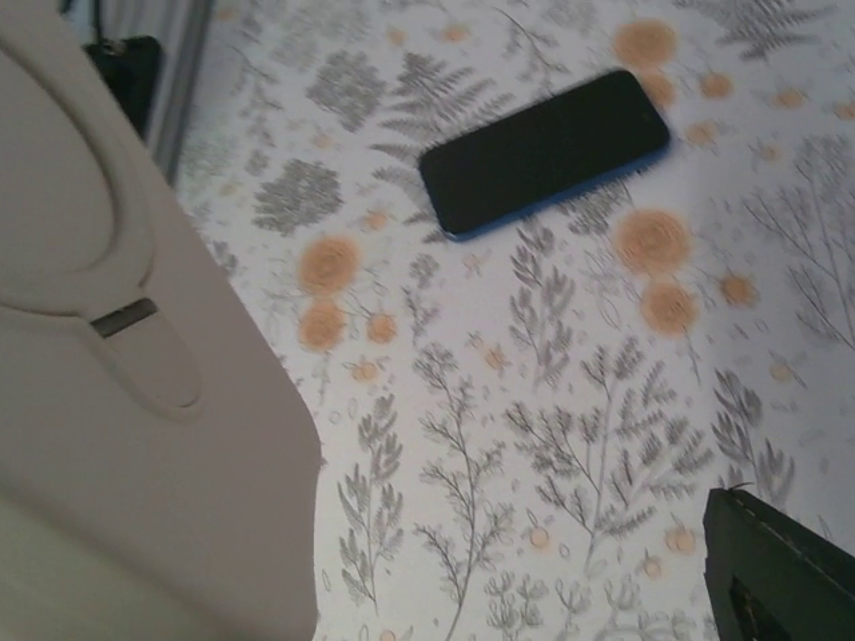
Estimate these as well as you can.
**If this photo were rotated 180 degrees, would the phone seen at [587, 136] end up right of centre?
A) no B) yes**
A

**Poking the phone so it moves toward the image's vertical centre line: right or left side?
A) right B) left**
A

